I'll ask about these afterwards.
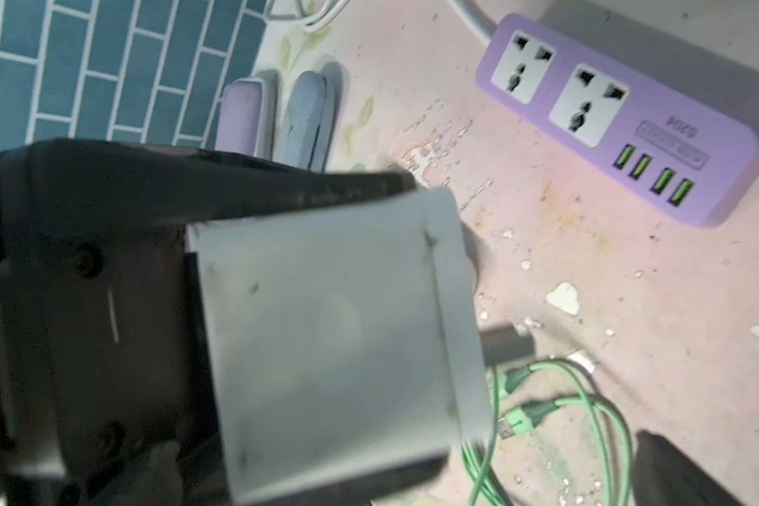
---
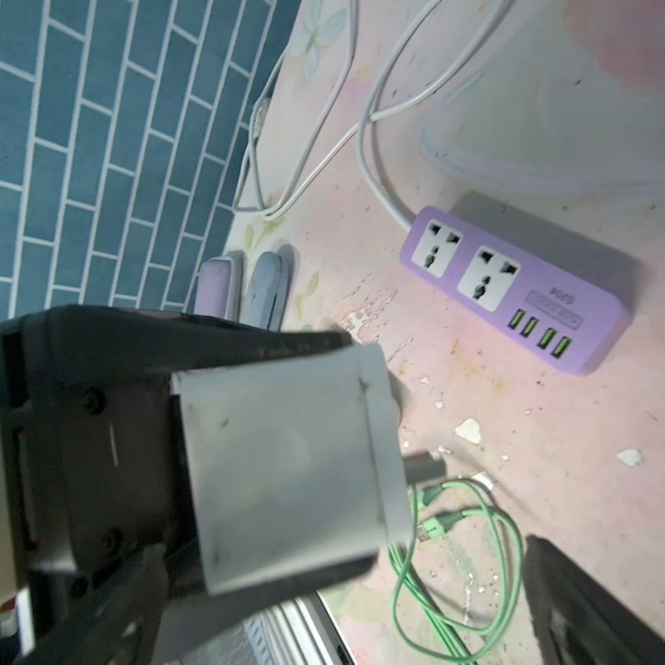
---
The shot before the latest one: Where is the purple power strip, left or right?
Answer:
Right.
